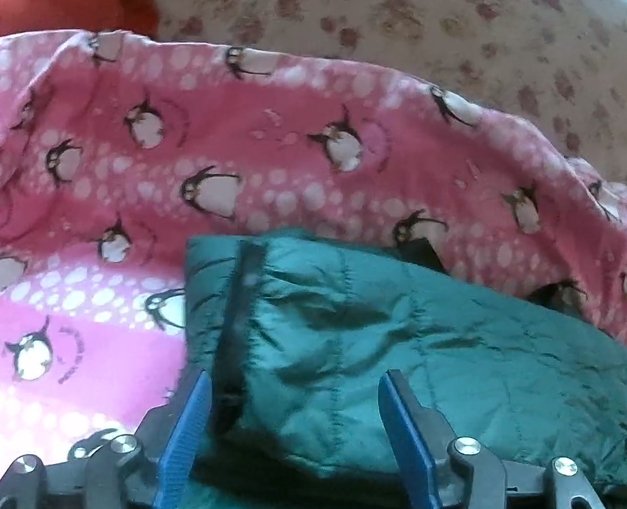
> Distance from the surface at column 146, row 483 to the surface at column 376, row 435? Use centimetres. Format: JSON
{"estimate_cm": 10.9}
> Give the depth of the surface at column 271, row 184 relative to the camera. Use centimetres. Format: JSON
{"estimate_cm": 30.3}
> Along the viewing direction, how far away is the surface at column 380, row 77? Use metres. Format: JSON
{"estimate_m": 0.290}
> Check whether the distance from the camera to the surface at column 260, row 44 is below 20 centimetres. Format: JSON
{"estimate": false}
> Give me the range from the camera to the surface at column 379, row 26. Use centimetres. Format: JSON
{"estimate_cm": 29.6}
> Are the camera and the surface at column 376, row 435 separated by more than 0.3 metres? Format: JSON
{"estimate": false}
